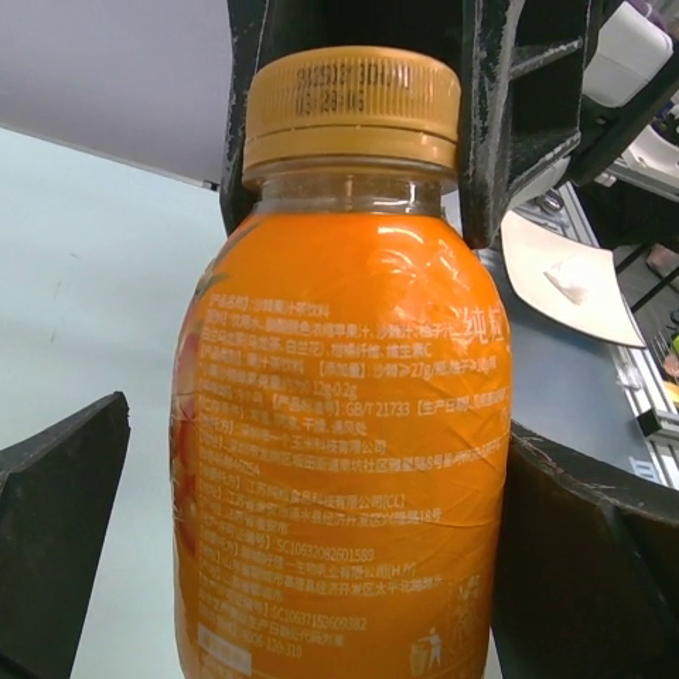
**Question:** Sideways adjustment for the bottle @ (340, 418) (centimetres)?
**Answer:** 0.9 cm right

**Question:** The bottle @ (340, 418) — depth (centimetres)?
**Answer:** about 7.8 cm

